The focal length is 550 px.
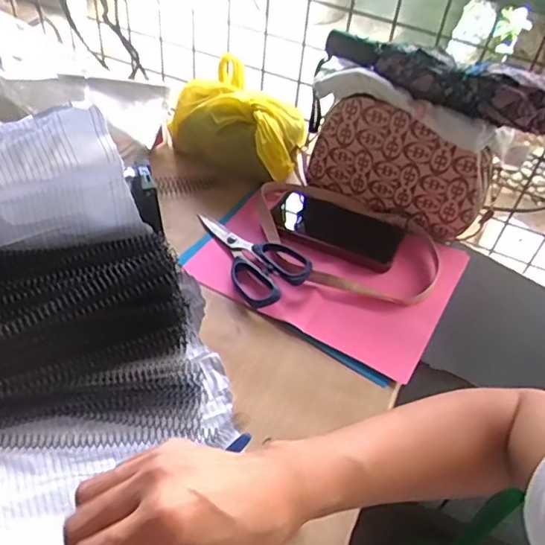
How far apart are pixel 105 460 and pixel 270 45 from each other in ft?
1.866

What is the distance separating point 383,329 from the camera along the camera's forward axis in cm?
62.8

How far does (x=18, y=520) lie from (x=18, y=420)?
0.089 metres

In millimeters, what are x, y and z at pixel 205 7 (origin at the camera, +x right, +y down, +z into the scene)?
(-93, -367, 762)

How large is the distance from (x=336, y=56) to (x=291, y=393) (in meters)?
0.419

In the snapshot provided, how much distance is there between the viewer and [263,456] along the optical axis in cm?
31.4

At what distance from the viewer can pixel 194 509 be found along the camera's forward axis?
0.258m

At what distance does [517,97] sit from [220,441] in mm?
471

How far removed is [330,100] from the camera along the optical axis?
709mm

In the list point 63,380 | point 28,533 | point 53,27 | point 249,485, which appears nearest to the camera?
point 249,485

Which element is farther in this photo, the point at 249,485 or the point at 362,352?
the point at 362,352

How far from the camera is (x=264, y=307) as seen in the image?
60.9cm

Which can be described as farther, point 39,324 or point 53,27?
point 53,27

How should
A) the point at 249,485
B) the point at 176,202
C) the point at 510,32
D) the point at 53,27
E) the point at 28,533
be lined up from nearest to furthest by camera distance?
the point at 249,485, the point at 28,533, the point at 176,202, the point at 53,27, the point at 510,32

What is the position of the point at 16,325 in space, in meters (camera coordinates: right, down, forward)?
(-0.236, 0.049, 0.508)

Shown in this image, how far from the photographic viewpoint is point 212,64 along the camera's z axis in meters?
0.818

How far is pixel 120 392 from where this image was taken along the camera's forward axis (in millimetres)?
511

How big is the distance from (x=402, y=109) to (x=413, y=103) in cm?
1.4

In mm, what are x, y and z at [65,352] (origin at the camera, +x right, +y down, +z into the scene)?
(-194, 75, 516)

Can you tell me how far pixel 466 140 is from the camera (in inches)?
24.60

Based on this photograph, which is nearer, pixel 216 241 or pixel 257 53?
pixel 216 241

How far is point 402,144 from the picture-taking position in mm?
661

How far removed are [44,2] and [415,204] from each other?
25.52 inches
